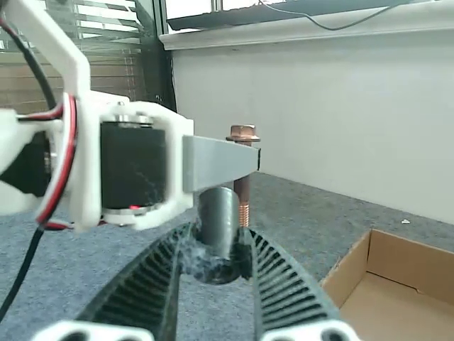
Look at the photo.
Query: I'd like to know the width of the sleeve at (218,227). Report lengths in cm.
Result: Looks like 1.4 centimetres.
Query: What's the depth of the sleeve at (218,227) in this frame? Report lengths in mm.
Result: The camera is 113 millimetres from the sleeve at (218,227).
